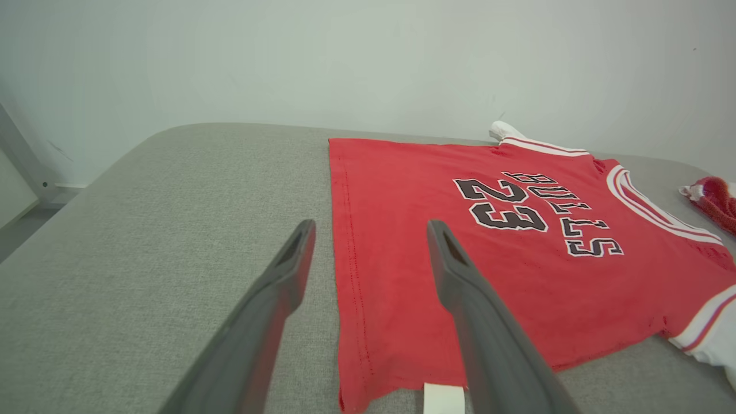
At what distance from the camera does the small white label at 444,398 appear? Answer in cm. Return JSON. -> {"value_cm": 15.8}
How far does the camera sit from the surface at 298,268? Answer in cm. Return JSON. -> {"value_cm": 8.3}
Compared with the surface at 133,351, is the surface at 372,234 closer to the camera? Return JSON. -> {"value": false}
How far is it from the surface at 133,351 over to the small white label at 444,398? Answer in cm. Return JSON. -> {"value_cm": 19.3}
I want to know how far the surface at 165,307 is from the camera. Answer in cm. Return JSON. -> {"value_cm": 19.2}
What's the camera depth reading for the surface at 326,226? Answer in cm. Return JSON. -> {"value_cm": 25.4}
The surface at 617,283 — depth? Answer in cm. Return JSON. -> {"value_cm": 23.1}
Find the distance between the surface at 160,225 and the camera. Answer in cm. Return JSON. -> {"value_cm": 24.9}
